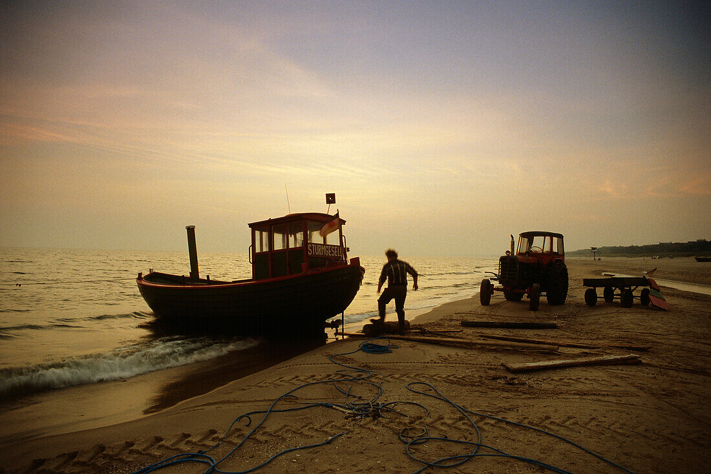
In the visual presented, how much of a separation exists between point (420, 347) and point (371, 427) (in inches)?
146

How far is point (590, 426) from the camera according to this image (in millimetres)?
3635

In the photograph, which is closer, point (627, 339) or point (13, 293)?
point (627, 339)

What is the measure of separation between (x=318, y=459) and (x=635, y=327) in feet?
31.2

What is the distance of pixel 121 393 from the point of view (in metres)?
6.13

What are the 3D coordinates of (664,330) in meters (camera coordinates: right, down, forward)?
(7.46, 2.26, 8.47)

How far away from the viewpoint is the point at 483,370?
5.71 meters

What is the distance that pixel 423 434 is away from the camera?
352 cm

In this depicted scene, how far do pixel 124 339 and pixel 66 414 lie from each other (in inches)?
253

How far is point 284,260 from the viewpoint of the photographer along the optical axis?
10172mm

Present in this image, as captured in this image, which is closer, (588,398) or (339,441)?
(339,441)

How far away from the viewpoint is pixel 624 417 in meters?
3.82

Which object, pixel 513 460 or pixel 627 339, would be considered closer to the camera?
pixel 513 460

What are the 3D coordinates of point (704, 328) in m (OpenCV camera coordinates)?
(8.65, 2.26, 8.69)

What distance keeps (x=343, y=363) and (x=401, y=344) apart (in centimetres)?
168

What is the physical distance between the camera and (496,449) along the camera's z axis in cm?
322

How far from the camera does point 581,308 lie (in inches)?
510

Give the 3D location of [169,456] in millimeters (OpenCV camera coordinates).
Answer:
(-1806, 2122, 3398)

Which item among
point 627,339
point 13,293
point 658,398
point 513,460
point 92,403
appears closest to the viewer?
point 513,460

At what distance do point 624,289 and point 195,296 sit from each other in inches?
573

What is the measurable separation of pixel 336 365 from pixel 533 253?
10506mm

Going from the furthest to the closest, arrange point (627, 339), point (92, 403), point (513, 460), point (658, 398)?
point (627, 339)
point (92, 403)
point (658, 398)
point (513, 460)

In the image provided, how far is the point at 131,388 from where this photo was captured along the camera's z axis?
254 inches
